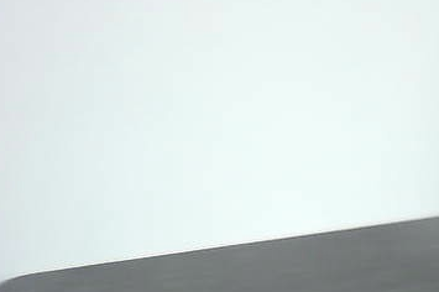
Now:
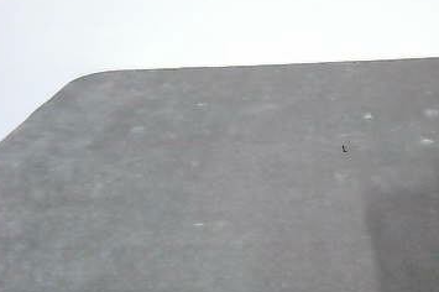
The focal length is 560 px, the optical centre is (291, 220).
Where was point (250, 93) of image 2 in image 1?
out of view
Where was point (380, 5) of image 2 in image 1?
[262, 198]
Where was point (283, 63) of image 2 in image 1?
[184, 252]
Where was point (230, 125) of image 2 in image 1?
out of view
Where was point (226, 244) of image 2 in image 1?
out of view
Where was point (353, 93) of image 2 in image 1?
[247, 283]
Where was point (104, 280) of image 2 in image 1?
out of view
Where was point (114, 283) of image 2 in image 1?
out of view
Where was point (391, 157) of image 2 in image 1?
out of view
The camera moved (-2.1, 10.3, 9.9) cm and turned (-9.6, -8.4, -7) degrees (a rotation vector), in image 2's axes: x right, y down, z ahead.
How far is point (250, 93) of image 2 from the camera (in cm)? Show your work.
Match in image 1: out of view, so can't triangulate
Depth by eye ≈ 65.7 cm
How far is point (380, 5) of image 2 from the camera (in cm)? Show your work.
Match in image 1: (262, 198)
Lens distortion: small
With the camera's turn undone = (262, 198) rotated by (9.6, 8.4, 7) degrees = (353, 104)
Parallax in y = 104 - 5 = 99 px
Pixels from centre = 104 - 220 = -116 px
Depth = (focal length * move down - pixels from centre * move ahead) / parallax = (560 * 10.3 - (-116) * 9.9) / 99 = (5768 - (-1148.4)) / 99 = 6916.4 / 99 = 69.9 cm
